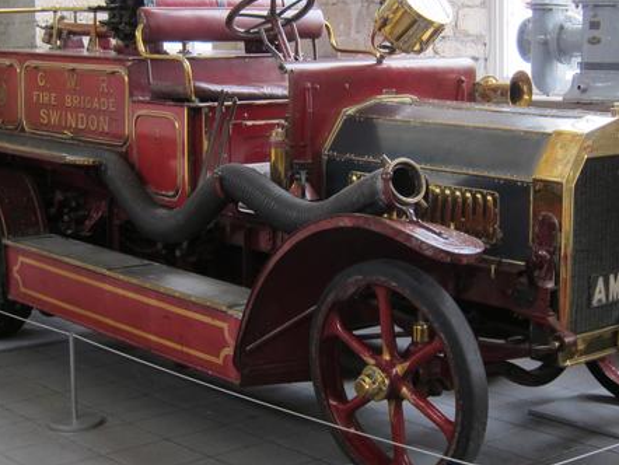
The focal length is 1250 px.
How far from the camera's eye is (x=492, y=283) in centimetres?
420

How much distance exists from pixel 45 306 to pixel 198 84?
4.03ft

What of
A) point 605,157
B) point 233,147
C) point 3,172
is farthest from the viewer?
point 3,172

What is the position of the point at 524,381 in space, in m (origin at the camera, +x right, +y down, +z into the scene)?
(0.76, 0.53, 4.46)

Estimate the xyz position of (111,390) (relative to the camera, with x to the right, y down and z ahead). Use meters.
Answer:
(-0.86, 0.68, 5.50)

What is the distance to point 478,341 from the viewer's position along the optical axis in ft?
14.5

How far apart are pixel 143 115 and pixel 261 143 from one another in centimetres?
57

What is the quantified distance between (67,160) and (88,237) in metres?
0.76

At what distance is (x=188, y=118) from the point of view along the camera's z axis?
201 inches

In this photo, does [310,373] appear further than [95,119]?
No

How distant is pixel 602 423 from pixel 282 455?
128 cm

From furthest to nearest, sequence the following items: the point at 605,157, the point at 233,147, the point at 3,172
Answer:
1. the point at 3,172
2. the point at 233,147
3. the point at 605,157

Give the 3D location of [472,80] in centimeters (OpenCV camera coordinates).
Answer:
(69, -64, 525)

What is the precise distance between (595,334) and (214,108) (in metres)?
1.87

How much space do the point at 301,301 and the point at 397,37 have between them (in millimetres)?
1209

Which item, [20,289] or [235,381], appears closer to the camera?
[235,381]

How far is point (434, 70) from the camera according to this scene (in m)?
5.06

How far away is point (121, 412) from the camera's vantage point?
17.0ft

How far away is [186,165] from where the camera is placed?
5.14 m

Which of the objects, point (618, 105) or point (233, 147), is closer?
point (618, 105)

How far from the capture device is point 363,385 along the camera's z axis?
4091 millimetres

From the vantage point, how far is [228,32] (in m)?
5.36

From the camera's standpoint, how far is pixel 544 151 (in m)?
4.03
